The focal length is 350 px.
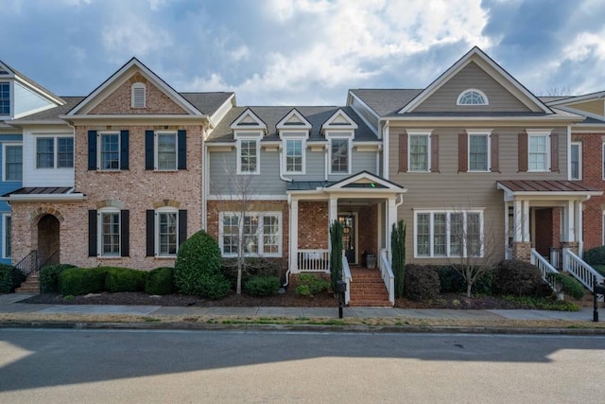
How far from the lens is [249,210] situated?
15.5m

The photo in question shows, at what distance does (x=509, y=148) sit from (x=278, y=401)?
15158 millimetres

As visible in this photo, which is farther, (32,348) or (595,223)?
(595,223)

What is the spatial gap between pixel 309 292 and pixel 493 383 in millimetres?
7546

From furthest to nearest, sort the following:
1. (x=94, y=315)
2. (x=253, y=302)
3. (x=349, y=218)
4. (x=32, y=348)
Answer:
(x=349, y=218) > (x=253, y=302) > (x=94, y=315) > (x=32, y=348)

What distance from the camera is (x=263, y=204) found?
16047 millimetres

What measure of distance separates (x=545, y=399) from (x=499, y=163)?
1224cm

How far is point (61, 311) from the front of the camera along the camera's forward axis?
36.2 ft

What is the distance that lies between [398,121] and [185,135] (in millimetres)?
9429

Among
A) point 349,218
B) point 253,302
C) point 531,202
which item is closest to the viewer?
point 253,302

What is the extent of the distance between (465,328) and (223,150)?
1192cm

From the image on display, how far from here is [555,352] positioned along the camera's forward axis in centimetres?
809

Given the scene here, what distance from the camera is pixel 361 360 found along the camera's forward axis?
729 cm

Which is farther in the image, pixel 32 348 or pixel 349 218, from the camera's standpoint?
pixel 349 218

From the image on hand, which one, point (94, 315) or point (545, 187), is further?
point (545, 187)

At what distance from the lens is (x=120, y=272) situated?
45.0 ft

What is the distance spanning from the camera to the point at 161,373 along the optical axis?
6.43 meters

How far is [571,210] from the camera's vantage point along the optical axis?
1470 centimetres

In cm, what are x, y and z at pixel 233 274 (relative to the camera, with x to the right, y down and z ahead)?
(-271, 288, 1384)

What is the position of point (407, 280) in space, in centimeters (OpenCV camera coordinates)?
(402, 299, 1338)

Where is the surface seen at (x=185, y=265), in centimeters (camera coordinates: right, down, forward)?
(-445, 241, 1335)

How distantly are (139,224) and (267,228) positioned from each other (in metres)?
5.57

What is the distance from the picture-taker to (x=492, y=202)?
15.5m
